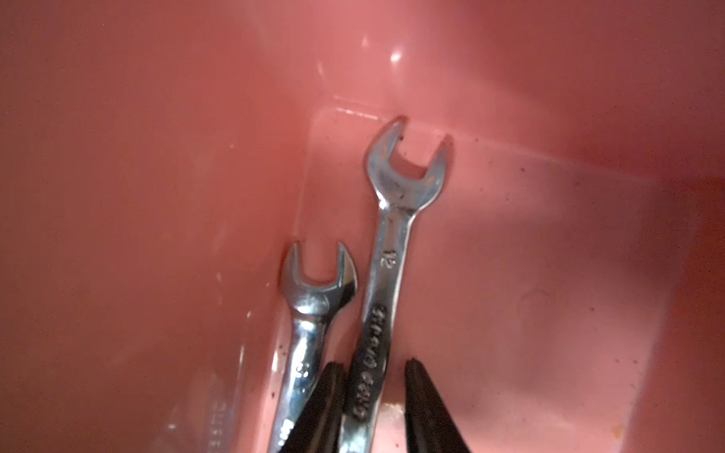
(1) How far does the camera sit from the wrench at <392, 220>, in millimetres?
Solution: 87 mm.
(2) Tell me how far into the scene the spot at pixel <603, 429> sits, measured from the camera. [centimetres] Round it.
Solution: 9 cm.
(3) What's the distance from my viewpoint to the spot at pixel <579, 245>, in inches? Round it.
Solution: 3 in.
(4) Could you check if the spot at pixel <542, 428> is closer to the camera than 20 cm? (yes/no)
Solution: Yes.
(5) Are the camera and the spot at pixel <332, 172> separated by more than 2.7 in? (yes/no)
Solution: Yes.
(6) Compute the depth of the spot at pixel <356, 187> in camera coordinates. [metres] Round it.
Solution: 0.09 m.
